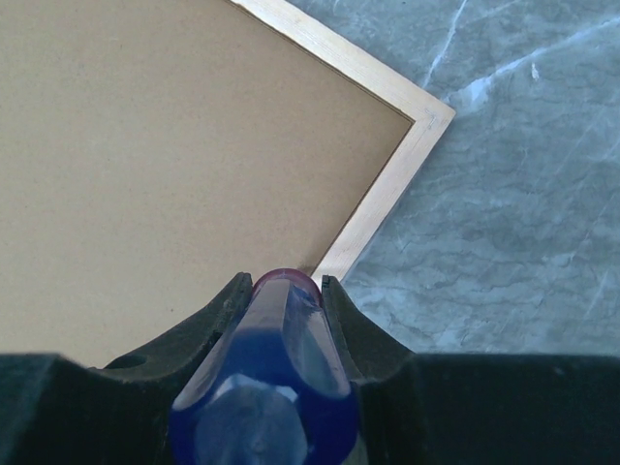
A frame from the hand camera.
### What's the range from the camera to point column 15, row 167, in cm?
Roughly 24.5 centimetres from the viewpoint.

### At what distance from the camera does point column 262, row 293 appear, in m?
It's roughly 0.121 metres from the lens.

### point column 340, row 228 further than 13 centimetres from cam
Yes.

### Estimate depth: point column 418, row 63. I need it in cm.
Roughly 22.7 centimetres from the viewpoint.

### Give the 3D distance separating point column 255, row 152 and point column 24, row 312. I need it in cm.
17.7 centimetres

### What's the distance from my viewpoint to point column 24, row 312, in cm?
Estimated at 25.8 centimetres.

